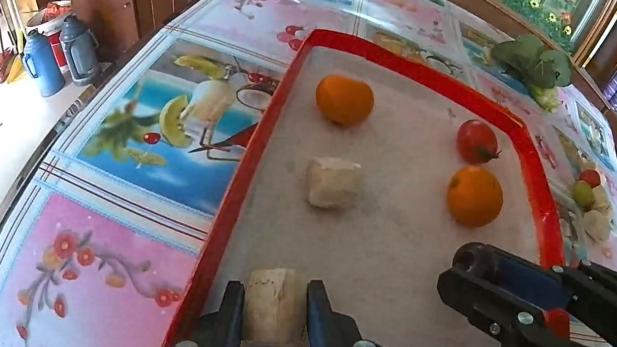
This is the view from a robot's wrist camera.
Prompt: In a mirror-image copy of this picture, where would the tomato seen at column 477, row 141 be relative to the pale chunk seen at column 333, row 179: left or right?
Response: left

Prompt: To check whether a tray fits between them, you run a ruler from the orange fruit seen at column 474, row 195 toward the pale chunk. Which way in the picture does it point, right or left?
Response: left

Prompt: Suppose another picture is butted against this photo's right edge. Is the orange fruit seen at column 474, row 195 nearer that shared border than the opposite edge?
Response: yes

